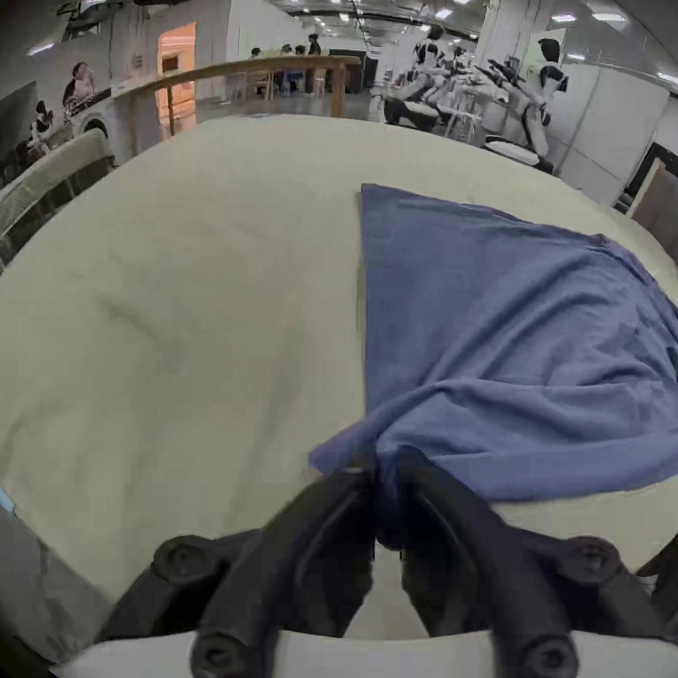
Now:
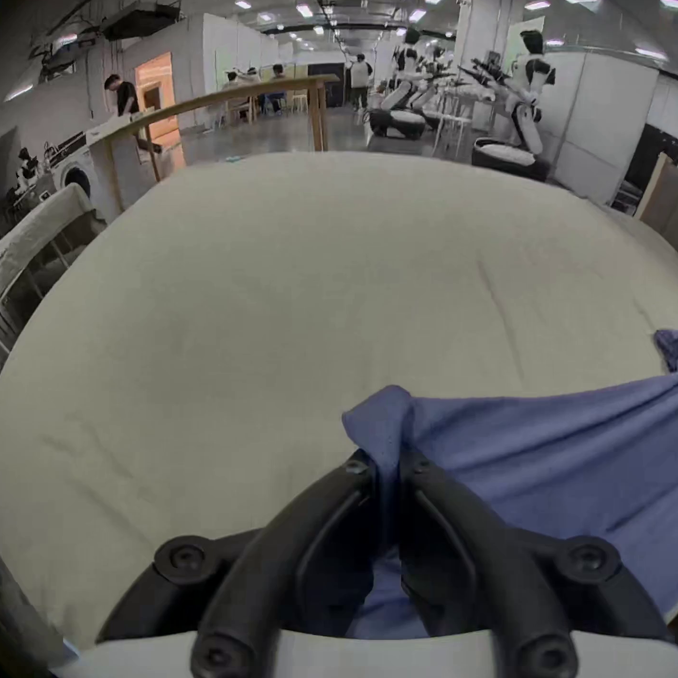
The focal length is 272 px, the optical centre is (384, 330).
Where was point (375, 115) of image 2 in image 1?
[390, 103]
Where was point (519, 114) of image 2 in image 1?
[528, 116]
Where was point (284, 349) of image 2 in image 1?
[307, 211]
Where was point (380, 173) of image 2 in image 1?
[392, 136]
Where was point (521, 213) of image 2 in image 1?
[513, 180]
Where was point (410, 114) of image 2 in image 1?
[424, 107]
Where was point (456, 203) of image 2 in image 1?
[456, 162]
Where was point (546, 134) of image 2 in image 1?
[554, 139]
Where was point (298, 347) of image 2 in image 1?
[320, 211]
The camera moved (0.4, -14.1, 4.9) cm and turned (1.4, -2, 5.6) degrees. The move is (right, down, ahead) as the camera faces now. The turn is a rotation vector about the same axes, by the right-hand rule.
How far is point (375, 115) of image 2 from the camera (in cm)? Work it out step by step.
Same point in image 1: (390, 103)
Lens distortion: too large to triangulate
Estimated depth ≈ 268.3 cm
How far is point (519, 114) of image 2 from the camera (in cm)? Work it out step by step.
Same point in image 1: (528, 116)
Lens distortion: too large to triangulate
Estimated depth ≈ 166.0 cm
